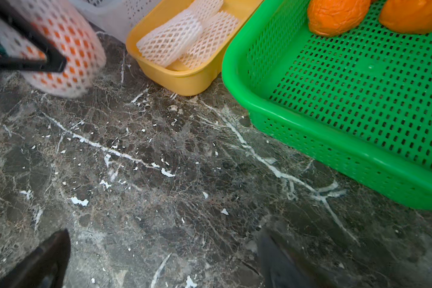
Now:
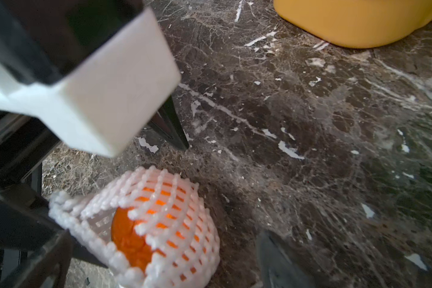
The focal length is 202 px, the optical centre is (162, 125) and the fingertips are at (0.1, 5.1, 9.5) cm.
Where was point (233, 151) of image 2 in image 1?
[137, 184]
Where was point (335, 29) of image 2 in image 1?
[176, 89]
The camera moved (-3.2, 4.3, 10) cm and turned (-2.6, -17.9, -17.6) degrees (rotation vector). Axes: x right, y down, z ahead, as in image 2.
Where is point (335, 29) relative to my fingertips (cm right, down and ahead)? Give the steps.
Match in image 1: (176, 89)
Lens distortion: small
With the camera's turn undone = (176, 89) rotated by (2.6, 17.9, 17.6) degrees = (256, 93)
Parallax in x = 256 - 335 = -79 px
Pixels from centre = 256 - 162 = 94 px
Depth = (focal length * move right - pixels from centre * move ahead) / parallax = (202 * (-3.2) - 94 * 10) / (-79) = (-646.4 - 940) / (-79) = -1586.4 / (-79) = 20.1 cm
Right of the camera ≈ 17.3 cm
Down from the camera ≈ -8.9 cm
From the fingertips = (right, down, depth) - fingertips = (17.3, -8.9, 20.1) - (0.1, 5.1, 9.5) = (17.2, -14.0, 10.6) cm
Would closing now pinch that exact spot? no
